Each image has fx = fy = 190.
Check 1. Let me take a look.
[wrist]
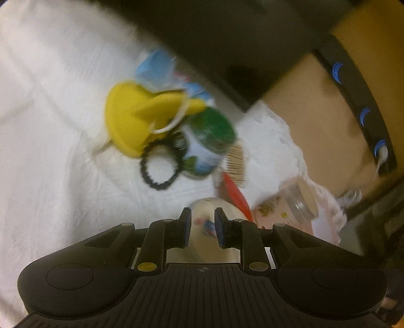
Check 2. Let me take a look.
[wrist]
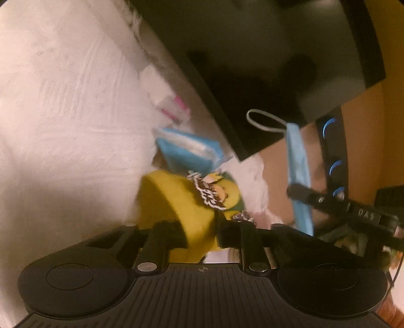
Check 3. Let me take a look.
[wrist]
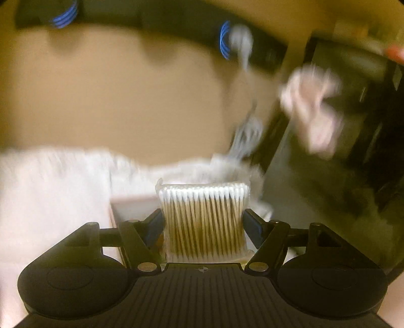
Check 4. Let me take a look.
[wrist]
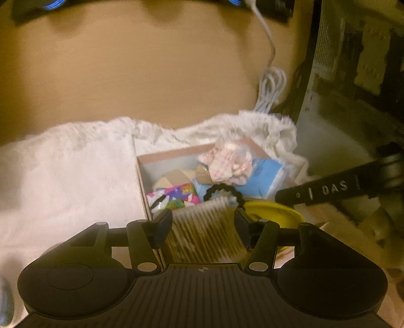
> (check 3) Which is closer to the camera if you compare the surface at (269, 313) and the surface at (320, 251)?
The surface at (269, 313), it seems.
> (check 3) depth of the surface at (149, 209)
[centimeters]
28.0 centimeters, roughly.
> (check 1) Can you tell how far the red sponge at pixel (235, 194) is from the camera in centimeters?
The camera is 28.4 centimeters from the red sponge at pixel (235, 194).
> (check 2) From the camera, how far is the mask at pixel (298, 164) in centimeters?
Approximately 23.6 centimeters.
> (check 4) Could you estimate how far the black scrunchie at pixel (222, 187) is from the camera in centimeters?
Approximately 21.8 centimeters.
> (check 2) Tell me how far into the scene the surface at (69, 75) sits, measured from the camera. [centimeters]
Maybe 10.8 centimeters.
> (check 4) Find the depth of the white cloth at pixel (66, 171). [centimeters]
I'd estimate 22.5 centimeters.
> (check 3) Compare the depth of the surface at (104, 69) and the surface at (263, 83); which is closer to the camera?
The surface at (104, 69).
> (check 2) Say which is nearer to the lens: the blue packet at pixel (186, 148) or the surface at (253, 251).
the surface at (253, 251)
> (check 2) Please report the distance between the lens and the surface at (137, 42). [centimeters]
That's 23.3 centimeters.
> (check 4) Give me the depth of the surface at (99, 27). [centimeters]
I'd estimate 17.6 centimeters.
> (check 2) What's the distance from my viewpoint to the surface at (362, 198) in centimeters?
Somewhere near 55.9 centimeters.
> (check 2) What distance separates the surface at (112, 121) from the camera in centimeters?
13.9 centimeters.
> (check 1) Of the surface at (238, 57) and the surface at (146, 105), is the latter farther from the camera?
no
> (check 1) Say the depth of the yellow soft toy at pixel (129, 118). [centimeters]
I'd say 18.4 centimeters.
